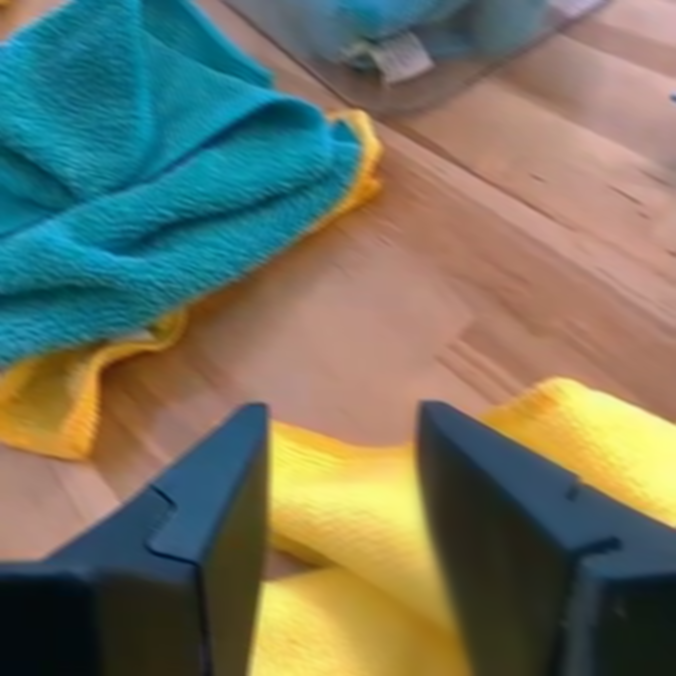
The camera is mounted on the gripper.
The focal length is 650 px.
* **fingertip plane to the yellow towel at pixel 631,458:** 0.027 metres.
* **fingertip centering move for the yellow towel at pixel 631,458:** Right 0.066 metres, then down 0.023 metres.
